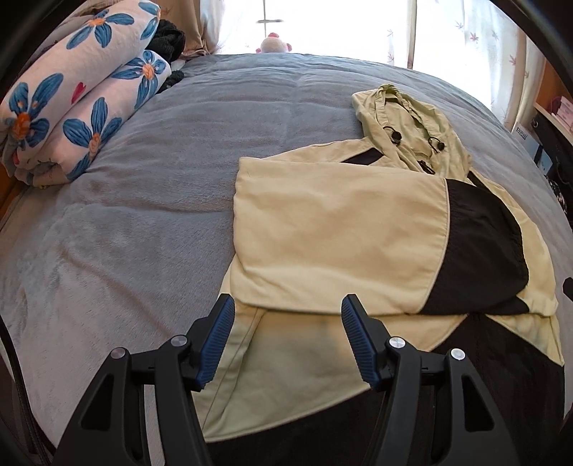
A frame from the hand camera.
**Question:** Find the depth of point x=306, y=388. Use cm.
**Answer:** Approx. 14.0 cm

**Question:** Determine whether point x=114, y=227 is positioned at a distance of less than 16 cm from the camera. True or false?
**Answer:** False

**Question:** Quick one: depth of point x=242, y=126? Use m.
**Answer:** Approx. 0.368 m

